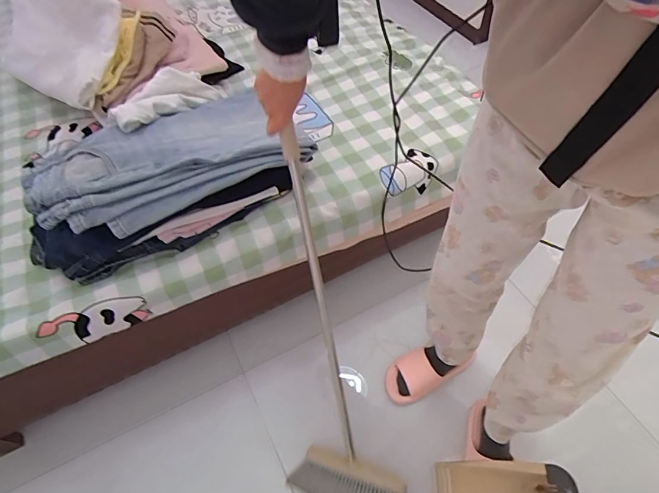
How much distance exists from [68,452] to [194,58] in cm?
104.7

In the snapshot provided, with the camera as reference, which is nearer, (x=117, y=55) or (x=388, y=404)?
(x=117, y=55)

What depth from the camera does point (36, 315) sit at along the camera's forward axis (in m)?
0.74

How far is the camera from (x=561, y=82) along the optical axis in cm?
39.0

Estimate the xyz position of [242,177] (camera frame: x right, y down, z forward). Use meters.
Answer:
(-0.171, -0.135, 0.806)

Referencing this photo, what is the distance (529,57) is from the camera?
0.40 m

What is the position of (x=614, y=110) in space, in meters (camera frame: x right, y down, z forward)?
(0.257, -0.123, 0.365)

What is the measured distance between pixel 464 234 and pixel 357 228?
1.153 feet

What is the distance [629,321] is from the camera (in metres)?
0.53

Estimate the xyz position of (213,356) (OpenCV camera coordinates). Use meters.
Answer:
(-0.311, 0.296, 1.084)

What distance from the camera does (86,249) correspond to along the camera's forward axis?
77.3 cm

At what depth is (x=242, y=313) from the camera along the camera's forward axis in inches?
40.43

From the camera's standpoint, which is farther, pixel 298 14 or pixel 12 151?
pixel 12 151

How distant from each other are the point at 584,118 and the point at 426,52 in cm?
99.3

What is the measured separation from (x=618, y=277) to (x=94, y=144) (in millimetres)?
896

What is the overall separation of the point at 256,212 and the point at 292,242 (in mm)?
104

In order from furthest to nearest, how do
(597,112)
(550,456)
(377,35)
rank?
1. (377,35)
2. (550,456)
3. (597,112)

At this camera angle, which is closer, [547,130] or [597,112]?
[597,112]

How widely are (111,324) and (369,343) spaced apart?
997mm

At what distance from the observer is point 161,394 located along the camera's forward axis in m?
1.03

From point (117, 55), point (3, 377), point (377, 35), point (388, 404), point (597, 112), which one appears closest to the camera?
point (597, 112)

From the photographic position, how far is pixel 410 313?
158.6 centimetres

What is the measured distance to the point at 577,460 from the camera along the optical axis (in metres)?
1.12
